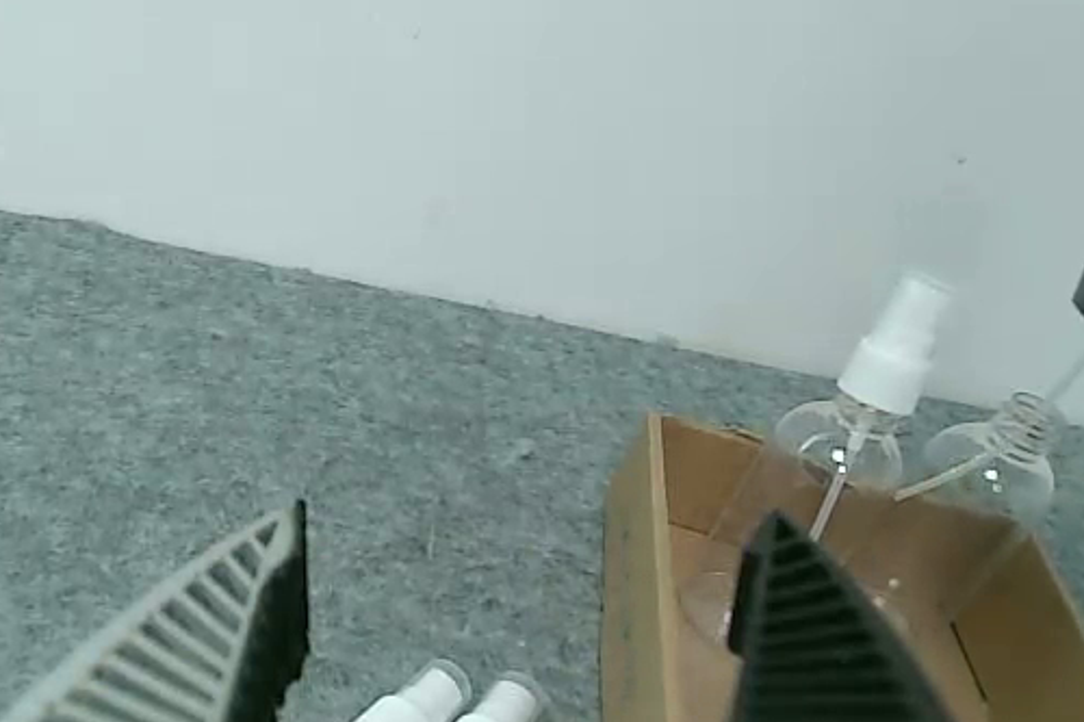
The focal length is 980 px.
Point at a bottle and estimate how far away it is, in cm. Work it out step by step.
Pixel: (827, 467)
Edge pixels: (774, 427), (888, 503)
Apparent span = √((888 − 774)² + (503 − 427)²) = 137 px
True span ≈ 5.9 cm
Depth = focal length × true span / apparent span = 980 × 5.9 / 137 = 42.2 cm
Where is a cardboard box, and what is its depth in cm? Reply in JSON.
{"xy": [1020, 673], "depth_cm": 40.5}
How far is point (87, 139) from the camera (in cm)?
58.7
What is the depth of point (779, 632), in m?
0.10
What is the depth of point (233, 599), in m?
0.11
